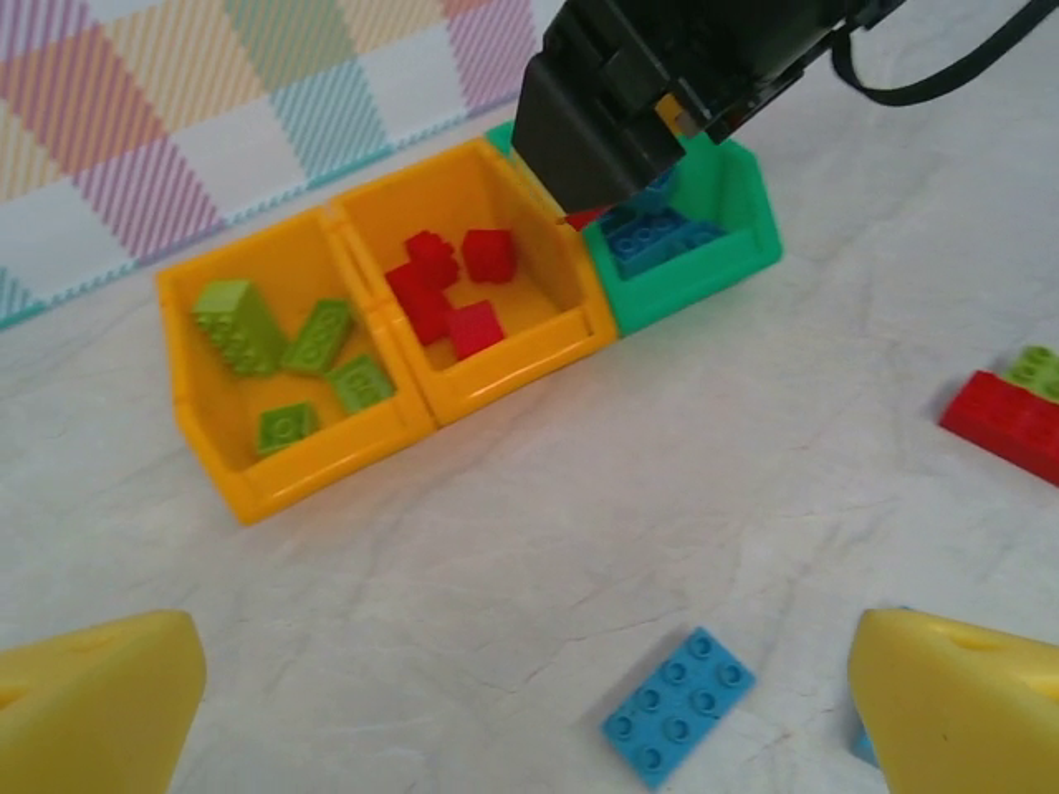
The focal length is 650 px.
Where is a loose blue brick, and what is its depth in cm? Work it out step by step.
Pixel: (679, 705)
Opposite edges: (626, 759), (727, 650)
Span in the image = √((727 − 626)² + (759 − 650)²) = 149 px
Actual span ≈ 6.3 cm
Distance = focal length × actual span ÷ span in the image = 650 × 6.3 ÷ 149 = 27.5 cm
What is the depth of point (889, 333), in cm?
39.3
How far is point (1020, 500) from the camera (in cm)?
31.8
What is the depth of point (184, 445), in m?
0.432
